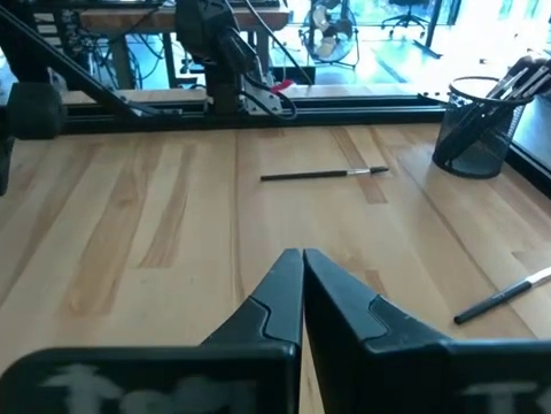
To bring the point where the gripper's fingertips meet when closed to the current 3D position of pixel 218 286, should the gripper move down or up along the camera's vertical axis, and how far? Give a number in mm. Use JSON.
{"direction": "down", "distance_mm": 49}

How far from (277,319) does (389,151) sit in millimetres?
481

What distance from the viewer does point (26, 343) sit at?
267 millimetres

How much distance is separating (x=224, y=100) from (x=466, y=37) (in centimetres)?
410.5

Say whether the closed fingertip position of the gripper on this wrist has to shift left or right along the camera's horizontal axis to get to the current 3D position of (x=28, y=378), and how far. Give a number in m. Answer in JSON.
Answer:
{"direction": "left", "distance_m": 0.032}

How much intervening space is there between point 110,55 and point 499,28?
12.509 feet

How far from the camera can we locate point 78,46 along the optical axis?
149.2cm

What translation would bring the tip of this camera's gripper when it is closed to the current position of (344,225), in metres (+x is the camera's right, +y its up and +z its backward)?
(0.060, -0.001, -0.270)

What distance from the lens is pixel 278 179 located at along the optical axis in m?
0.451

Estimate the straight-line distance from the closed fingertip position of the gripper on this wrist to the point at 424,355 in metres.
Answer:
0.068

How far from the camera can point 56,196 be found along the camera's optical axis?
1.375 ft

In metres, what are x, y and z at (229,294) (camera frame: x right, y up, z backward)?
(-0.038, -0.072, -0.307)

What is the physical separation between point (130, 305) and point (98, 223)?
0.121 meters

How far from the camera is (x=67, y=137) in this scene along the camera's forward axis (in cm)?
54.0

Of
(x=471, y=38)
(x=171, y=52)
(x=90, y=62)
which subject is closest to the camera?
(x=90, y=62)

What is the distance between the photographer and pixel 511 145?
490 millimetres

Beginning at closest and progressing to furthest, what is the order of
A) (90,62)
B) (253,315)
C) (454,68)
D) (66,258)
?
(253,315) → (66,258) → (90,62) → (454,68)

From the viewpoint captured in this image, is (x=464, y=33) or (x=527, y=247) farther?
(x=464, y=33)

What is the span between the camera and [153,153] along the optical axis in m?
0.504

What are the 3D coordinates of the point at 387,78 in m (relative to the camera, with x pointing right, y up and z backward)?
(0.931, 1.066, -3.111)

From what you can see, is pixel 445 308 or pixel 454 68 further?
pixel 454 68

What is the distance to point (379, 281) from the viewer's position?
1.051 ft

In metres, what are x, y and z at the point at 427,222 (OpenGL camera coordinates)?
(0.156, -0.016, -0.386)

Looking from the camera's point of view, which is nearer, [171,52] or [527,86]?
[527,86]

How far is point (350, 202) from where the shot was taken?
41.4 cm

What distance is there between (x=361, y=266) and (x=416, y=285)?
0.048 m

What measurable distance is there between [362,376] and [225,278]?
0.270m
